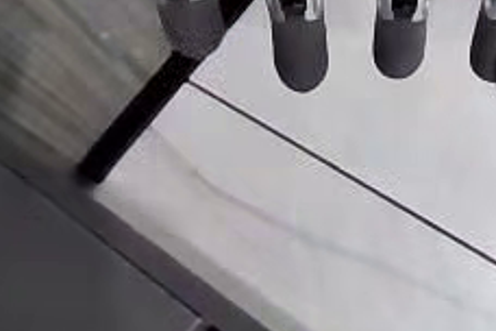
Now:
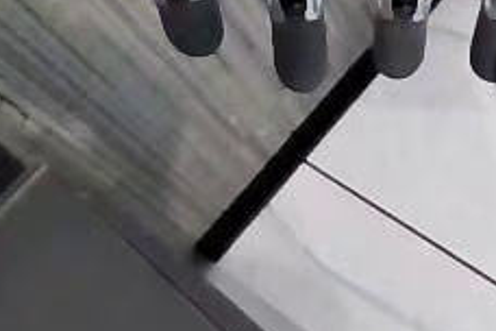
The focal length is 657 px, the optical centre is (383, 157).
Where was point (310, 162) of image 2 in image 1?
[194, 82]
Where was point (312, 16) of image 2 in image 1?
on the gripper
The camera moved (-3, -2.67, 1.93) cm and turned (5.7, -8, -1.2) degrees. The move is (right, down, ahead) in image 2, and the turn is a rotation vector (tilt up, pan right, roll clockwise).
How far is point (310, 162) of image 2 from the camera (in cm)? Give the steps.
In image 1: (194, 82)
Lens distortion: small
Without the rotation = (194, 82) rotated by (-5.7, 8, 1.2) degrees = (292, 146)
Parallax in x = 292 - 310 = -18 px
Pixels from centre = 292 - 383 = -91 px
Depth = (focal length * move right - pixels from centre * move ahead) / parallax = (657 * (-3) - (-91) * 1.93) / (-18) = (-1971 - (-175.63)) / (-18) = -1795.37 / (-18) = 99.7 cm
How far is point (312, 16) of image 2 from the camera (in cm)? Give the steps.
In image 1: it moves with the camera, so can't triangulate
Estimated depth ≈ 15.3 cm
